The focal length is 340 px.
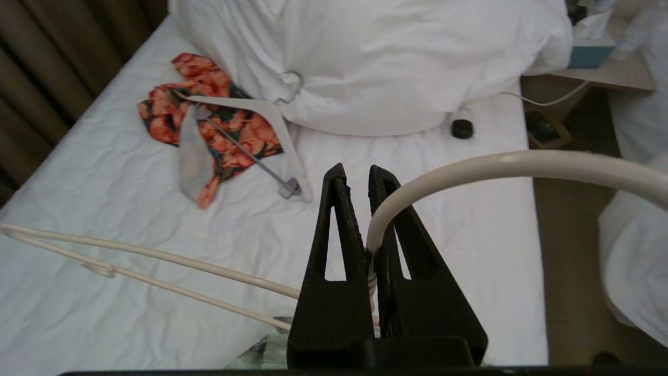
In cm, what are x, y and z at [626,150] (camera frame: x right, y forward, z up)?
(102.0, 116.8, 13.0)

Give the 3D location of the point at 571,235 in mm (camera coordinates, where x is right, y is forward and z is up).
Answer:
(954, 1347, -193)

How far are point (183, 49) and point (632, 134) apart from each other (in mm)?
1517

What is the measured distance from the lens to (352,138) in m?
0.87

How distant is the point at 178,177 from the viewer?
79.7cm

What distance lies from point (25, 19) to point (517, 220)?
1.72 meters

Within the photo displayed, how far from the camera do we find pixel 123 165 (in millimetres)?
809

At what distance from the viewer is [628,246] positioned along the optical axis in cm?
88.2

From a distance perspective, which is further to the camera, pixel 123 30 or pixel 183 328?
pixel 123 30

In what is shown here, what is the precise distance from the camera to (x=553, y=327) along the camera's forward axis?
116.0 cm

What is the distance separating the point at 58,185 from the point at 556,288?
1570mm

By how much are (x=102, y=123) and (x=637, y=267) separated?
144.0 cm

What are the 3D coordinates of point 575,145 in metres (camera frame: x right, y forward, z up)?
(1.044, 1.448, 0.184)

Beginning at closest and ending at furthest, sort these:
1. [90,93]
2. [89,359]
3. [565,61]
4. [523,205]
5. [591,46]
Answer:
[89,359] < [523,205] < [565,61] < [591,46] < [90,93]

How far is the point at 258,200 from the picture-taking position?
0.77m

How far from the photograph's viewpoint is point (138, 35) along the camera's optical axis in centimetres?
167.8

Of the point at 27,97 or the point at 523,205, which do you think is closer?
the point at 523,205

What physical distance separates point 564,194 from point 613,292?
66.9cm

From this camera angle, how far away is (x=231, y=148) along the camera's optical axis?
0.82 metres

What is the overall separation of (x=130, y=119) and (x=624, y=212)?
1365 mm

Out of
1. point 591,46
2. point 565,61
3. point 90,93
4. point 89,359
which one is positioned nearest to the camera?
point 89,359

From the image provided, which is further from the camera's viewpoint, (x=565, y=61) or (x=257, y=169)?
(x=565, y=61)

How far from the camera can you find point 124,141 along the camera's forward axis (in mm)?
847
